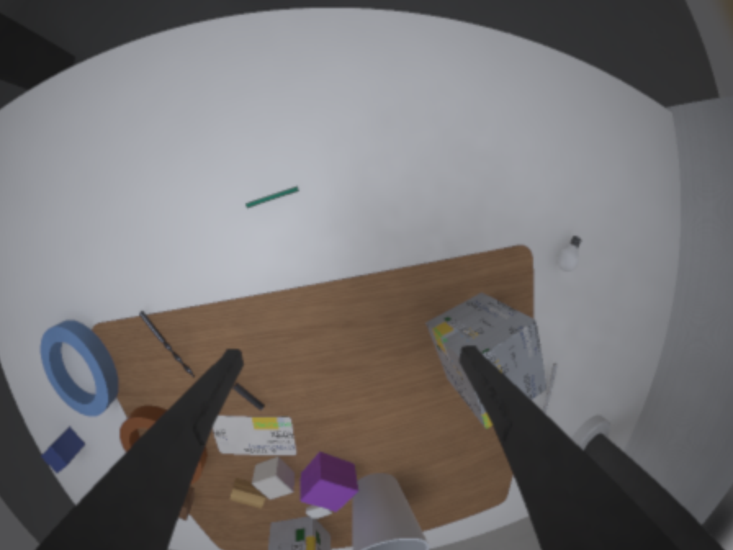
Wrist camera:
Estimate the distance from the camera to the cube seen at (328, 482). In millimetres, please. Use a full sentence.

From the lens, the cube seen at (328, 482) is about 243 mm away.

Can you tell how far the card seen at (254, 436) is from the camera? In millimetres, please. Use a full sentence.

Relative to the camera, the card seen at (254, 436) sits at a depth of 268 mm.

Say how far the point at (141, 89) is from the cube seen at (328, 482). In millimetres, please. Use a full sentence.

The straight-line distance between the point at (141, 89) and the cube seen at (328, 482) is 413 mm.

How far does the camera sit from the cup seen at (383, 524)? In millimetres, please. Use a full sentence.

The cup seen at (383, 524) has a depth from the camera of 221 mm.

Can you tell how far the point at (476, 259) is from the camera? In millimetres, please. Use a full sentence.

The camera is separated from the point at (476, 259) by 267 mm.

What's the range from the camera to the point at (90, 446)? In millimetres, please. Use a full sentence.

In this image, the depth of the point at (90, 446) is roughly 245 mm.

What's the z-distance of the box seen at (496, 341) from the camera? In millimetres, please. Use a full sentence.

The range from the camera to the box seen at (496, 341) is 195 mm.

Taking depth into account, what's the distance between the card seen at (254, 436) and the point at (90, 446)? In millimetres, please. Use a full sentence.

The estimated distance from the point at (90, 446) to the card seen at (254, 436) is 269 mm.

